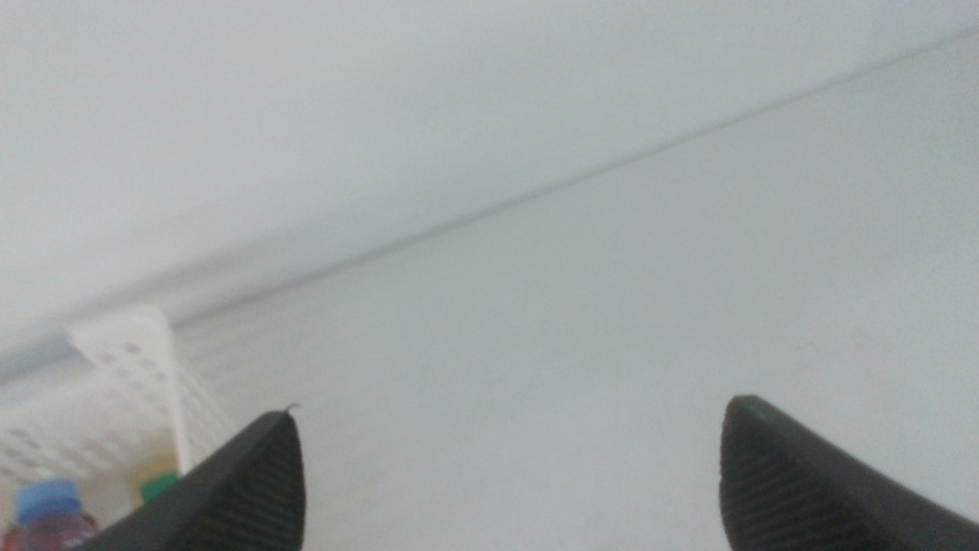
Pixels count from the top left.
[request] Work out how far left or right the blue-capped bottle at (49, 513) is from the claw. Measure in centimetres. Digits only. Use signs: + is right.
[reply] -25.0
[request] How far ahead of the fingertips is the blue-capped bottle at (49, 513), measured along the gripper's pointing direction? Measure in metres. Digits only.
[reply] 0.216
